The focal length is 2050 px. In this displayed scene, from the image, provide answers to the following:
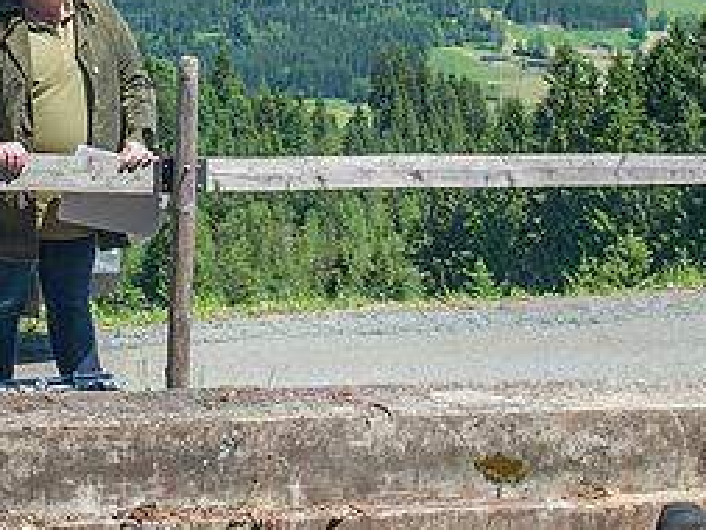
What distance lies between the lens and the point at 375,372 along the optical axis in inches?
482

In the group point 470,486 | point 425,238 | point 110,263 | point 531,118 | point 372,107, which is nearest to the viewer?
point 470,486

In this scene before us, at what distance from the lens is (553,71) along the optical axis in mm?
36063

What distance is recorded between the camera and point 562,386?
6.97 meters

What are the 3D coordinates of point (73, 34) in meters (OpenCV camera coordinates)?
(-1.01, -0.83, 7.45)

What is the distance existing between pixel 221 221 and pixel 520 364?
2125 centimetres

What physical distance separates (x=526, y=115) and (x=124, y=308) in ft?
79.2

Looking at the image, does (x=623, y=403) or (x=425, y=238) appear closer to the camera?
(x=623, y=403)

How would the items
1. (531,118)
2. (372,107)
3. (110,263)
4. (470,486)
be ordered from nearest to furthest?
(470,486) → (110,263) → (531,118) → (372,107)

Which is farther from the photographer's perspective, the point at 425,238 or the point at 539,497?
the point at 425,238

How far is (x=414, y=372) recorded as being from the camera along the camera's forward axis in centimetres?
1225

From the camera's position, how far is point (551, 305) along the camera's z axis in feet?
51.0

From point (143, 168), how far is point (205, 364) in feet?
15.5

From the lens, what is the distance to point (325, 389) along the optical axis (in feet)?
22.3

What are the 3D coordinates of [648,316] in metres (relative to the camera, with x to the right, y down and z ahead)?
(2.17, 0.38, 15.05)

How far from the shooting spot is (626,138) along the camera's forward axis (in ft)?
95.5

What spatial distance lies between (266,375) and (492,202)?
15.7 meters

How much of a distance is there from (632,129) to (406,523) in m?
23.0

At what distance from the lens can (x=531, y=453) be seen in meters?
6.69

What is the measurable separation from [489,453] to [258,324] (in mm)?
7690

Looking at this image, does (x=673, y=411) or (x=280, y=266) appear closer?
(x=673, y=411)

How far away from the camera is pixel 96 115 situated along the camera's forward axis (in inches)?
294

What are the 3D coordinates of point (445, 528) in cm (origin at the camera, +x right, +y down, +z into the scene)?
(29, 84, 653)
